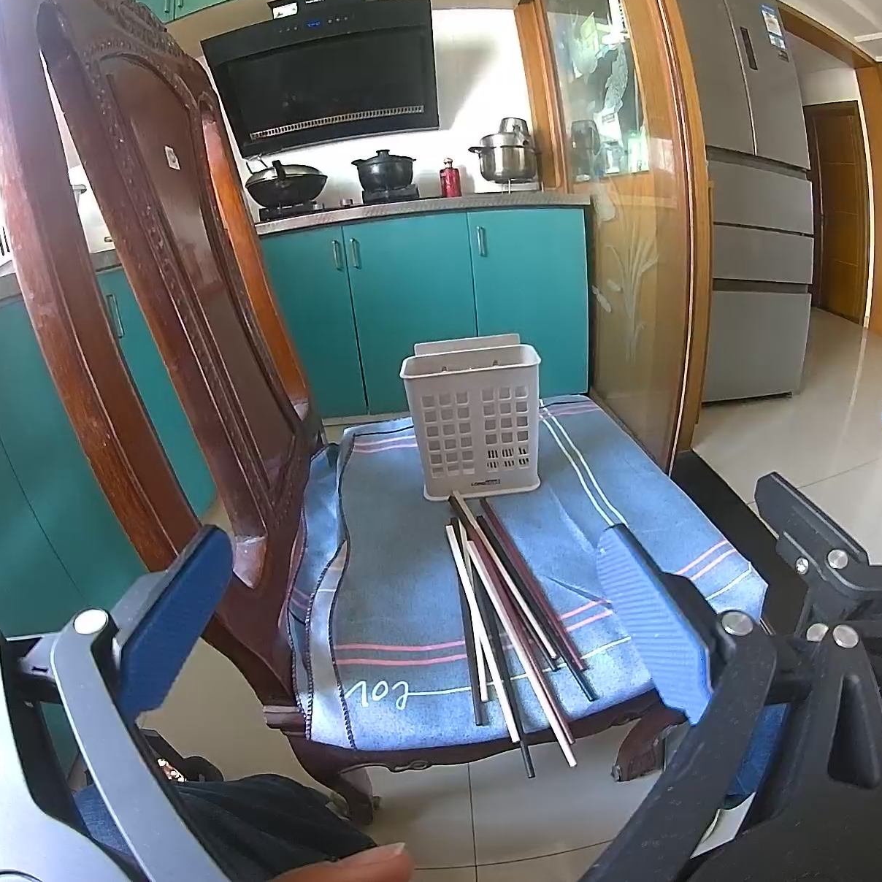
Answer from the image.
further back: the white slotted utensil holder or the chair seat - the white slotted utensil holder
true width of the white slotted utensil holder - 13.4 centimeters
